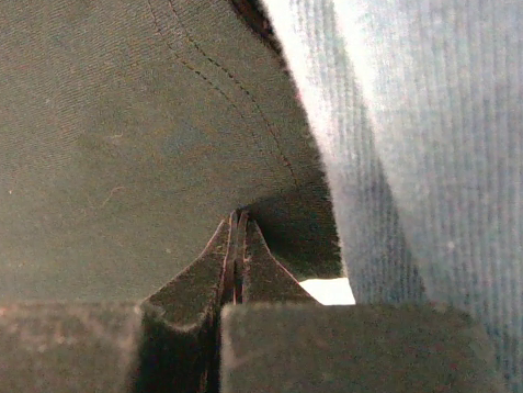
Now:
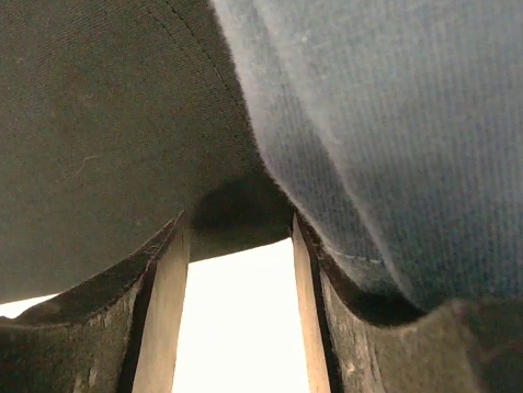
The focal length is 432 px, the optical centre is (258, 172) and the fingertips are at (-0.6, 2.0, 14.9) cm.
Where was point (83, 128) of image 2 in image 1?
[112, 163]
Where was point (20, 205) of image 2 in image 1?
[44, 232]
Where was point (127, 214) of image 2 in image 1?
[156, 242]
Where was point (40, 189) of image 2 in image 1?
[65, 217]
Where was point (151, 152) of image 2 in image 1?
[181, 184]
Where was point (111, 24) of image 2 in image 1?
[143, 73]
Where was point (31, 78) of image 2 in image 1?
[61, 117]
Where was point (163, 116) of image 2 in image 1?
[195, 151]
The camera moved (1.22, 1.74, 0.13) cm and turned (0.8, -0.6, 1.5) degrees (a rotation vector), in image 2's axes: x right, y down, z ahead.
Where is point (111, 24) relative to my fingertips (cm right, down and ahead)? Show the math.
Same point in image 1: (143, 73)
Lens distortion: small
Corrected for the turn = (143, 73) rotated by (-0.8, 0.6, -1.5) degrees = (146, 83)
Shift in y = 83 - 24 = 59 px
Pixels from centre = 83 - 172 = -89 px
Depth = (focal length * move down - pixels from centre * move ahead) / shift = (432 * 1.74 - (-89) * 0.13) / 59 = (751.68 - (-11.57)) / 59 = 763.25 / 59 = 12.9 cm
Right of the camera = (x - centre x) * depth / focal length = (111 - 258) * 12.9 / 432 = -4.4 cm
Down from the camera = (y - centre y) * depth / focal length = (24 - 172) * 12.9 / 432 = -4.4 cm
From the fingertips = (right, down, depth) - fingertips = (-4.4, -4.4, 12.9) - (-0.6, 2.0, 14.9) = (-3.8, -6.4, -2.0) cm
Would the fingertips close on that exact spot? no
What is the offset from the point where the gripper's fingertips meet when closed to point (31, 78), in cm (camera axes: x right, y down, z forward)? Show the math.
Same point in image 1: (61, 117)
Lens distortion: small
Corrected for the turn = (61, 117) rotated by (-0.8, 0.6, -1.5) degrees = (65, 128)
Shift in y = 128 - 78 = 50 px
Pixels from centre = 128 - 172 = -44 px
Depth = (focal length * move down - pixels from centre * move ahead) / shift = (432 * 1.74 - (-44) * 0.13) / 50 = (751.68 - (-5.72)) / 50 = 757.4 / 50 = 15.1 cm
Right of the camera = (x - centre x) * depth / focal length = (31 - 258) * 15.1 / 432 = -7.9 cm
Down from the camera = (y - centre y) * depth / focal length = (78 - 172) * 15.1 / 432 = -3.3 cm
From the fingertips = (right, down, depth) - fingertips = (-7.9, -3.3, 15.1) - (-0.6, 2.0, 14.9) = (-7.3, -5.3, 0.2) cm
Would the fingertips close on that exact spot? no
